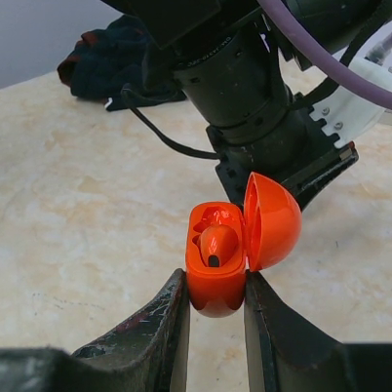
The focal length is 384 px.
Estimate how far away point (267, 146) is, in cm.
25.6
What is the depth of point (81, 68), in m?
0.55
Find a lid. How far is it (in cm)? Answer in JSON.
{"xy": [273, 223], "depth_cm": 12.1}
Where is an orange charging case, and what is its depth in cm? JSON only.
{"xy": [218, 268], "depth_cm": 12.2}
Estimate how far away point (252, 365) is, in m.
0.12
